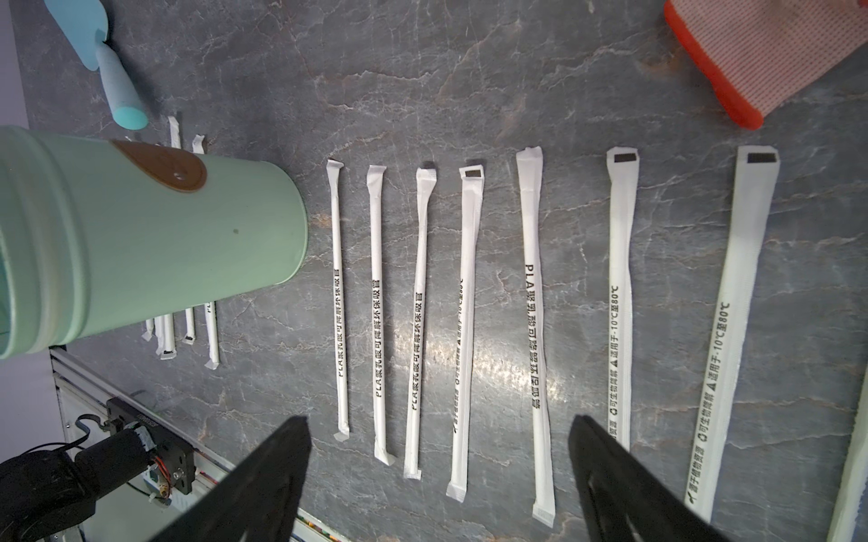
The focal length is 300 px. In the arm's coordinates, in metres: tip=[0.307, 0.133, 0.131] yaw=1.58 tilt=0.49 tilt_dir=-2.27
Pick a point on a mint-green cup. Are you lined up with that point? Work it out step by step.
Mint-green cup: at (119, 251)
Where the gripper would land: (505, 318)
Gap right in the image: about -0.174 m
Gap up in the image: about 0.046 m
Image right, in the arm's axes = (cos(yaw), sin(yaw)) = (cos(1.58), sin(1.58)) = (-0.009, 1.000)
Image up, in the arm's axes = (-sin(yaw), cos(yaw)) = (-1.000, -0.009)
Move = gap right * image right + gap up * image up = -0.174 * (-0.009, 1.000) + 0.046 * (-1.000, -0.009) = (-0.044, -0.174) m
Goal = tip + move = (0.307, 0.133) + (-0.044, -0.174) = (0.263, -0.041) m
Length of the move = sqrt((-0.044)^2 + (-0.174)^2) = 0.179 m
Lined up (within 0.02 m)? 0.179 >= 0.02, so no
